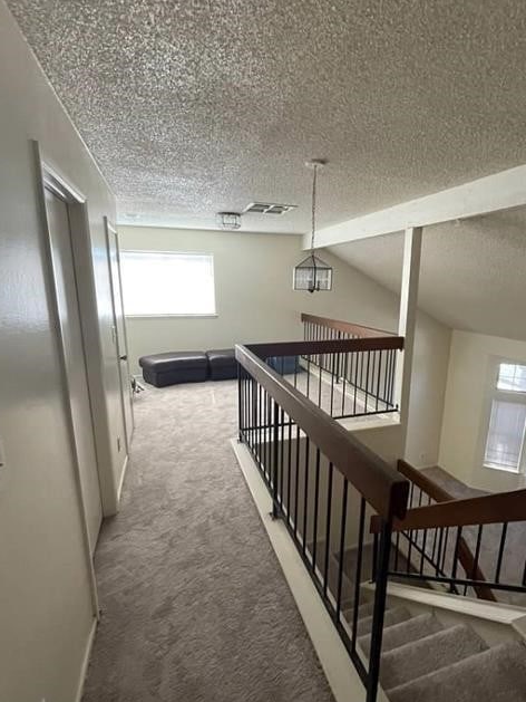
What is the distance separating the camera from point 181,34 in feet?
4.11

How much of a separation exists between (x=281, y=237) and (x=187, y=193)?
282cm

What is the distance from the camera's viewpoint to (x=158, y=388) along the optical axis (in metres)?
5.19

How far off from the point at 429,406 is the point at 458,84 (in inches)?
242

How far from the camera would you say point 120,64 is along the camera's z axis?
1.46 metres

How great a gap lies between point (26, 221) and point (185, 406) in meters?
3.45

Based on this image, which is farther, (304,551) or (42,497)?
(304,551)

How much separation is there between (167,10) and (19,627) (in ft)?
6.12

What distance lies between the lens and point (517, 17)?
1.10 metres

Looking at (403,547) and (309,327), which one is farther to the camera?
(309,327)

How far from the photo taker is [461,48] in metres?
1.26

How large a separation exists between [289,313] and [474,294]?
2905 millimetres

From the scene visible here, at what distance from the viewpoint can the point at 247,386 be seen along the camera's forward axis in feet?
11.1

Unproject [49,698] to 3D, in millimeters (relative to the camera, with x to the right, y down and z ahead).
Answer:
(-672, 1098, 1130)

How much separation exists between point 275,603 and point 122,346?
2622 mm

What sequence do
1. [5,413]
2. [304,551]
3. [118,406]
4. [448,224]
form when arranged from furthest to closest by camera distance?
[448,224]
[118,406]
[304,551]
[5,413]

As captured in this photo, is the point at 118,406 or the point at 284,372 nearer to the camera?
the point at 118,406

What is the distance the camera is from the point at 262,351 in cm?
326

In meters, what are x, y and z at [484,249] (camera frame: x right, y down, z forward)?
(2.35, -1.07, 3.66)

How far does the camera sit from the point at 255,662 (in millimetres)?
1450

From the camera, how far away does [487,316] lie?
5142mm

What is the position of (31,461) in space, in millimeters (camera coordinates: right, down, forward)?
(-742, 357, 1162)

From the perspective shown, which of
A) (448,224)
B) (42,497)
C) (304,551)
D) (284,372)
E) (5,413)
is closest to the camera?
(5,413)
